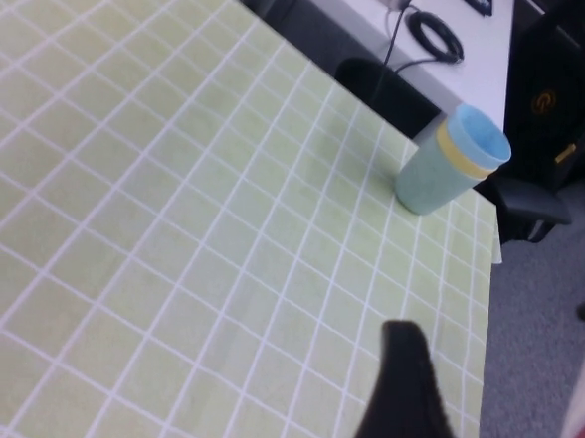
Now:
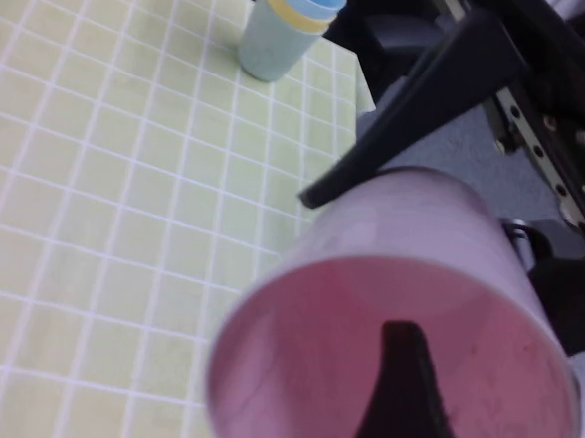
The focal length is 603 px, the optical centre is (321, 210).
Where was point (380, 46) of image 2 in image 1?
[504, 205]
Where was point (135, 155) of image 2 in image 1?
[299, 253]
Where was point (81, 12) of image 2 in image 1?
[274, 122]
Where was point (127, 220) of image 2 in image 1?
[284, 311]
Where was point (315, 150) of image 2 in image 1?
[452, 287]
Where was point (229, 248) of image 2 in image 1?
[367, 362]
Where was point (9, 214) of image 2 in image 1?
[192, 280]
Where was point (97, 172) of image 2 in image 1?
[266, 260]
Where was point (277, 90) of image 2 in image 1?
[423, 224]
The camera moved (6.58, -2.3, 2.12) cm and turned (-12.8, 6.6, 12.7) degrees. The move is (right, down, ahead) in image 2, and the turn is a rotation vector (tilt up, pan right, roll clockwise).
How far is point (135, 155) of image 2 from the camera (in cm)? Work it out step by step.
Match in image 1: (299, 253)
Lens distortion: small
Without the rotation = (299, 253) rotated by (12.8, -6.6, -12.7) degrees = (224, 130)
Shift in x = 224 - 135 = 89 px
Pixels from centre = 224 - 321 = -97 px
Depth = (focal length · move right - pixels from centre · move ahead) / shift = (603 · 6.58 - (-97) · 2.12) / 89 = (3967.74 - (-205.64)) / 89 = 4173.38 / 89 = 46.9 cm
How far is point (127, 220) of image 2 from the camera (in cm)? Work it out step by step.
Match in image 1: (284, 311)
Lens distortion: small
Without the rotation = (284, 311) rotated by (12.8, -6.6, -12.7) degrees = (223, 190)
Shift in x = 223 - 127 = 96 px
Pixels from centre = 223 - 321 = -98 px
Depth = (focal length · move right - pixels from centre · move ahead) / shift = (603 · 6.58 - (-98) · 2.12) / 96 = (3967.74 - (-207.76)) / 96 = 4175.5 / 96 = 43.5 cm
